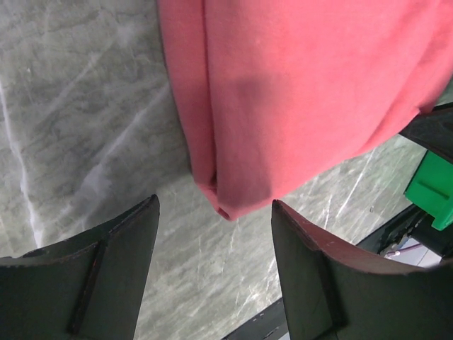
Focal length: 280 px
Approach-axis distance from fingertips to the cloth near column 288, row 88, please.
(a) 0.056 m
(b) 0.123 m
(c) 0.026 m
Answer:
(c) 0.026 m
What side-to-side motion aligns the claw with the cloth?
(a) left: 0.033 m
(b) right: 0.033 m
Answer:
(b) right: 0.033 m
